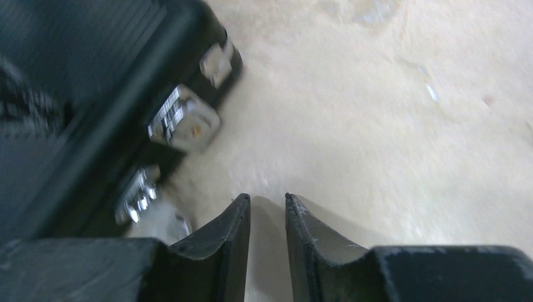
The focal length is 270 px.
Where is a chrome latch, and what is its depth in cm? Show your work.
Position in the image: (183, 126)
Endpoints: (170, 145), (202, 100)
Size in pixels = √((202 − 170)² + (145 − 100)²) = 55 px
Physical size ≈ 2.8 cm
Depth = focal length × physical size ÷ size in pixels = 270 × 2.8 ÷ 55 = 13.7 cm
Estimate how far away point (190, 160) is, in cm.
17.0
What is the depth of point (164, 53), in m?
0.112
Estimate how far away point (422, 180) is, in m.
0.139
